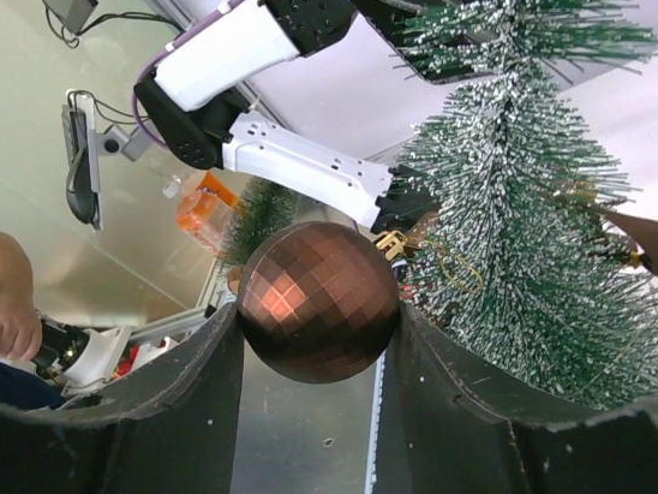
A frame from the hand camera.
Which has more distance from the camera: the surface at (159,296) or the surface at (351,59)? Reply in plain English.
Ranking the surface at (351,59) and the surface at (159,296) by depth, the farther comes out as the surface at (159,296).

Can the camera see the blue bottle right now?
No

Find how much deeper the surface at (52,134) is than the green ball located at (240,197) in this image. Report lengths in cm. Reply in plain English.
I don't see any green ball in this image.

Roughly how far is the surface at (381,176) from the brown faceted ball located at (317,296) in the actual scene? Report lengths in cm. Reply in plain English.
A straight line from the surface at (381,176) to the brown faceted ball located at (317,296) would be 44.3 centimeters long.

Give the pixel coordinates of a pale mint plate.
I don't see any pale mint plate in this image.

